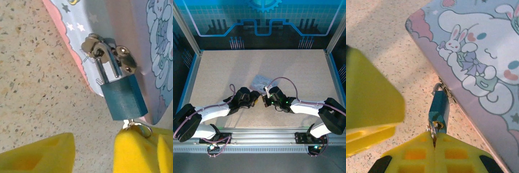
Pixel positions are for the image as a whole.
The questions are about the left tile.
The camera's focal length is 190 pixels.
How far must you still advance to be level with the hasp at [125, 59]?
Approximately 1.3in.

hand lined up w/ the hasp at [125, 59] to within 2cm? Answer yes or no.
No

